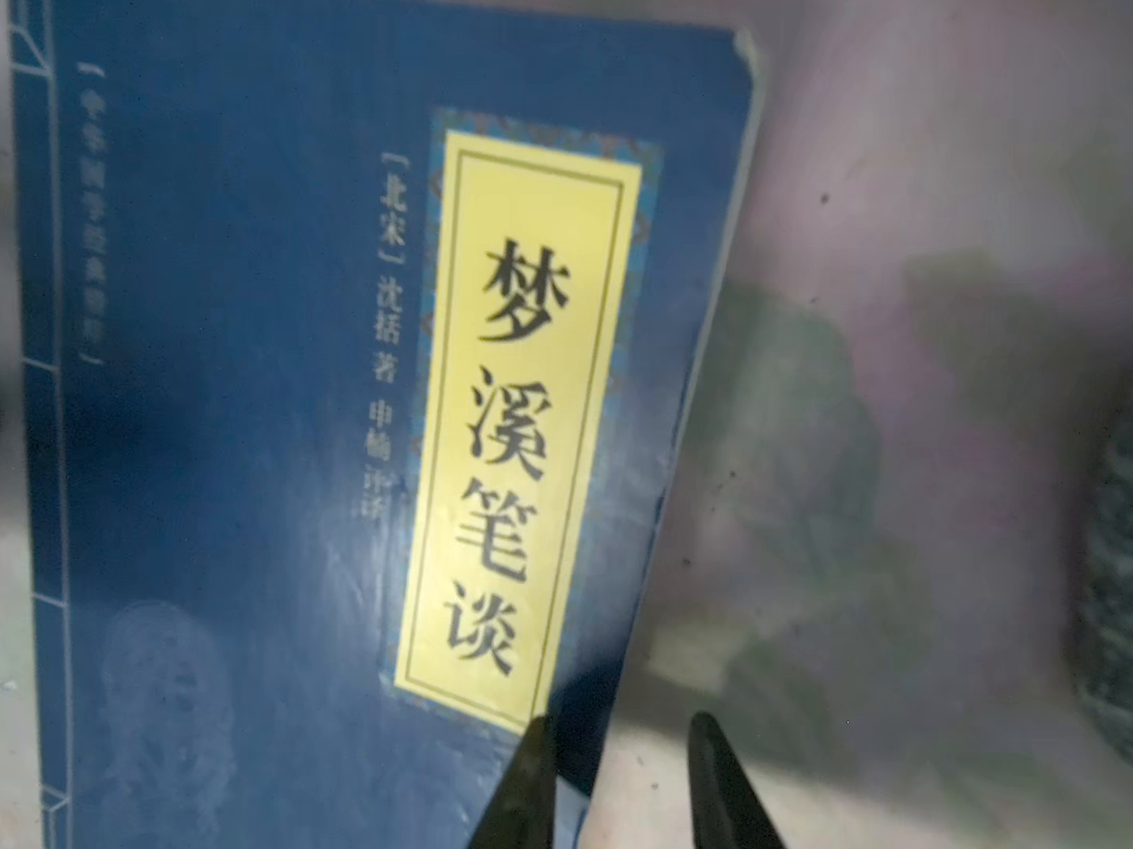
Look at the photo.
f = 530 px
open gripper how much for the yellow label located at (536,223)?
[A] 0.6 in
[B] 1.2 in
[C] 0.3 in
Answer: B
